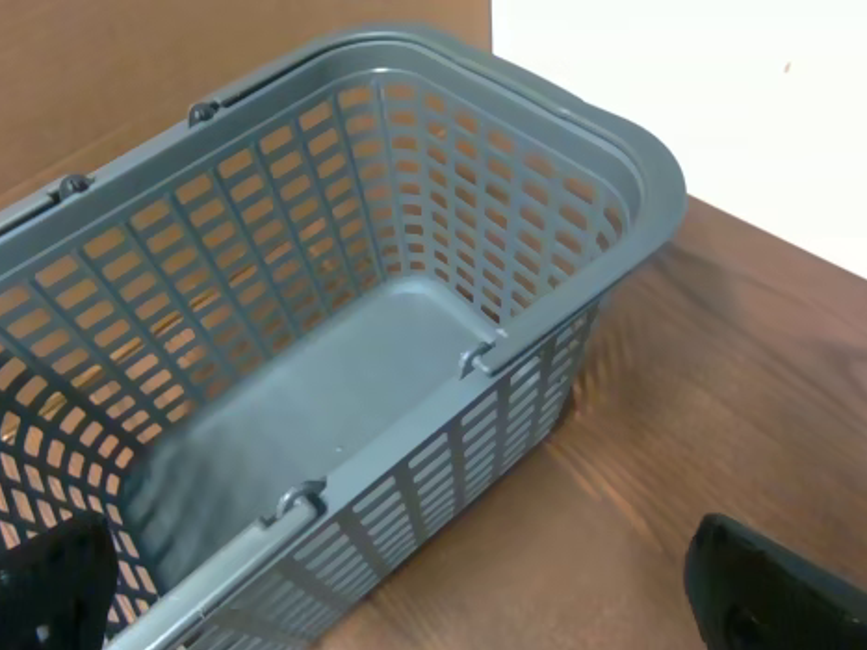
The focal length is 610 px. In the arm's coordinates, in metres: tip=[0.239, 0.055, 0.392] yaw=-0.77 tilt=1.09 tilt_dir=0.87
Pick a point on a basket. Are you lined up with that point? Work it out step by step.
Basket: at (613, 138)
Spot straight below the gripper: below the image
Offset right in the image: about 0.105 m
Offset up in the image: about 0.259 m
Image right, in the arm's axes = (cos(yaw), sin(yaw)) = (cos(-0.77), sin(-0.77)) = (0.718, -0.696)
Image up, in the arm's axes = (-sin(yaw), cos(yaw)) = (0.696, 0.718)
Move = offset right * image right + offset up * image up = 0.105 * (0.718, -0.696) + 0.259 * (0.696, 0.718) = (0.256, 0.113) m
Goal = tip + move = (0.239, 0.055) + (0.256, 0.113) = (0.495, 0.168) m
Length of the move = sqrt(0.256^2 + 0.113^2) = 0.280 m
Lined up (within 0.02 m)? 0.280 >= 0.02, so no
